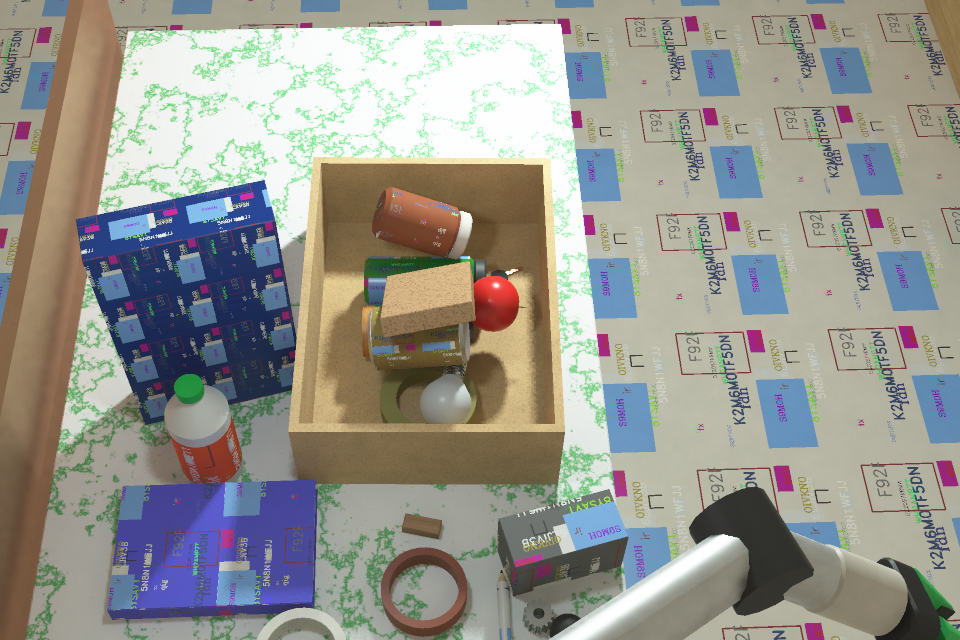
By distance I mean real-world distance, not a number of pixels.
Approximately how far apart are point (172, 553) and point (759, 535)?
27.51 inches

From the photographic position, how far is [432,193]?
166.0 cm

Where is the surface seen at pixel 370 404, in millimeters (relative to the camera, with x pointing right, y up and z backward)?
(-132, -102, -1544)

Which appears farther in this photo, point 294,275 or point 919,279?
point 919,279

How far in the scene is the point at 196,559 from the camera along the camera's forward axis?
1.400 m

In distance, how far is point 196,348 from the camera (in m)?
1.434

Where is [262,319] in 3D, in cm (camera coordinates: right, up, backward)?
(-24.2, 0.1, -142.7)

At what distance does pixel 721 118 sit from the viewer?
3.010 metres

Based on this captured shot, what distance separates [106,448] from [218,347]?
0.650ft

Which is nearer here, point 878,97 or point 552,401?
point 552,401

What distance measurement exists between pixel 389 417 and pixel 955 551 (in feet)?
4.446

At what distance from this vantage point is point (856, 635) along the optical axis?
2280 mm

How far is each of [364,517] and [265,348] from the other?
224mm

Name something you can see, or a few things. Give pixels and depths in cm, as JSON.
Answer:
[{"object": "gear", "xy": [541, 611], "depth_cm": 138.6}]

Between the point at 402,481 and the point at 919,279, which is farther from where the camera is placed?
the point at 919,279

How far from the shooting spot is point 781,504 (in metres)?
2.428

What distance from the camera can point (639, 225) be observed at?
9.245 feet

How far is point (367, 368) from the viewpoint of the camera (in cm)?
157.4
